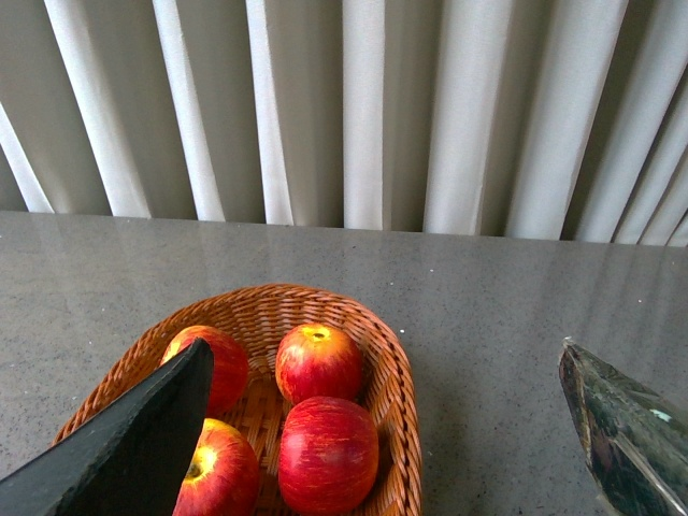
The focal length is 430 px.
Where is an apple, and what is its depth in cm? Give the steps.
Location: (328, 457)
Edges: (278, 455), (377, 455)
Apparent size = 377 - 278 = 99 px
Physical size ≈ 6.2 cm
Distance = focal length · physical size / apparent size = 430 · 6.2 / 99 = 26.9 cm
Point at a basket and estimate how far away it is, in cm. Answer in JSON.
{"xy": [256, 314], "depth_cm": 42.9}
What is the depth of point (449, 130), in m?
0.605
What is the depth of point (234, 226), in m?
0.726
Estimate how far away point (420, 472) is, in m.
0.266
